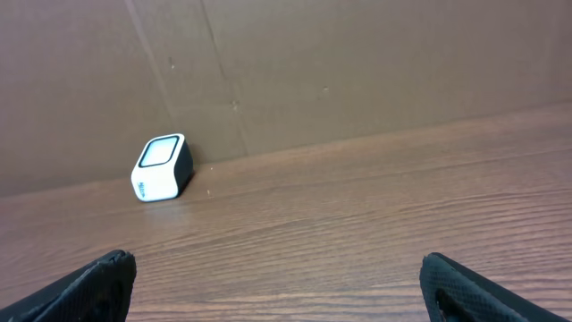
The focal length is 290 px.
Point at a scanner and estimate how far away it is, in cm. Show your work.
Pixel: (161, 167)
Endpoints: (131, 174), (192, 162)
Size in pixels = √((192 − 131)² + (174 − 162)²) = 62 px
Real size ≈ 12.0 cm
Depth = focal length × real size ÷ size in pixels = 290 × 12.0 ÷ 62 = 56.1 cm
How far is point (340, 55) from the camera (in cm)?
55.6
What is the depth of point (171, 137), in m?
0.605
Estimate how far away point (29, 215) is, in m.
0.633
